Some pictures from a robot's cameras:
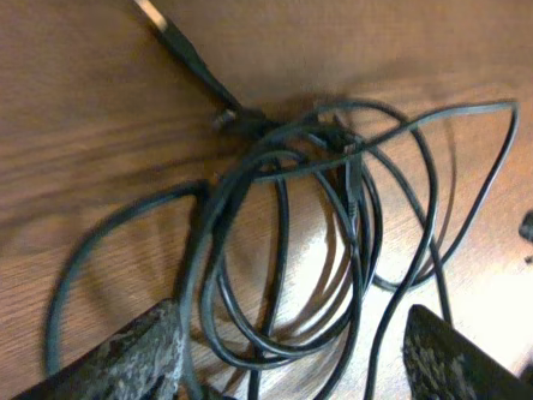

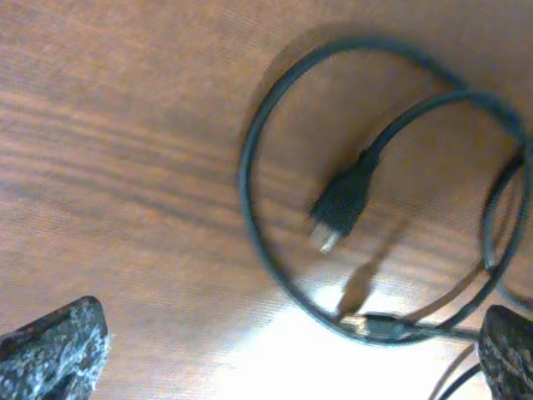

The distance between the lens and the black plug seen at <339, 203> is 19.3 centimeters.
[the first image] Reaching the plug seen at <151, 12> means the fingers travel 6.6 centimeters to the left, 6.5 centimeters up and 11.8 centimeters forward.
